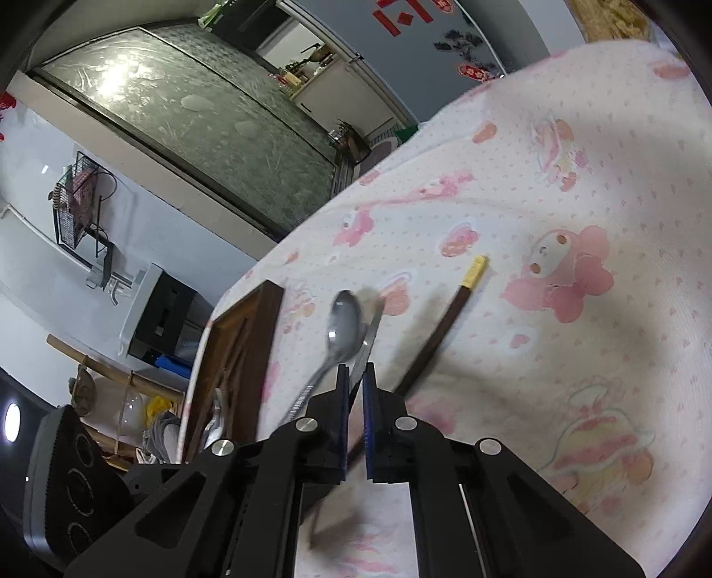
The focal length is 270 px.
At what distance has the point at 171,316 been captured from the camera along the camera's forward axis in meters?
0.975

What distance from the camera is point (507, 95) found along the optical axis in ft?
0.505

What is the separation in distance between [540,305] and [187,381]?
1544 mm

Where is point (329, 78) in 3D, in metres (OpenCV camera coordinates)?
(-0.187, -1.629, 1.515)

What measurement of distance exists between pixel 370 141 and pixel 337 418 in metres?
2.263

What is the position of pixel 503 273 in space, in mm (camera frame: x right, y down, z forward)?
(84, -15, 139)

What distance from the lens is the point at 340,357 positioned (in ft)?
0.629

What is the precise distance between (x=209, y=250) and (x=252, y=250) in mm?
163

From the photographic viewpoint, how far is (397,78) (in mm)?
589

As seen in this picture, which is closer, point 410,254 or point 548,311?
point 548,311

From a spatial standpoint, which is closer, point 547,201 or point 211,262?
point 547,201

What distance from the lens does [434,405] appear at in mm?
133

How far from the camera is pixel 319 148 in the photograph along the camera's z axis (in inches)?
67.55

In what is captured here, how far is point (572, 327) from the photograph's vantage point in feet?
0.322

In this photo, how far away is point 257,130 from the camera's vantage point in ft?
4.109

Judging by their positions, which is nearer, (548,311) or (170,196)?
(548,311)

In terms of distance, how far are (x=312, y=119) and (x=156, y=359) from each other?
200.6 centimetres

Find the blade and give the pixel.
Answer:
(369, 338)
